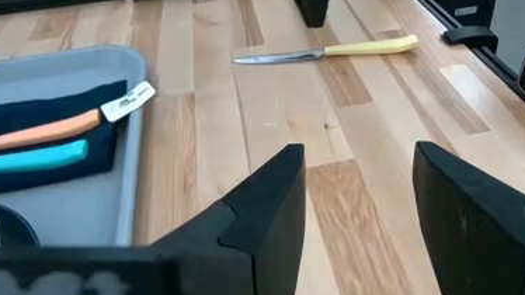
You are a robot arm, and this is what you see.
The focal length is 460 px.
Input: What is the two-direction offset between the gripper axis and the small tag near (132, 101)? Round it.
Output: 0.19 m left, 0.11 m down.
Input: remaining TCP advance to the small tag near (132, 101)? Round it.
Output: About 0.30 m.
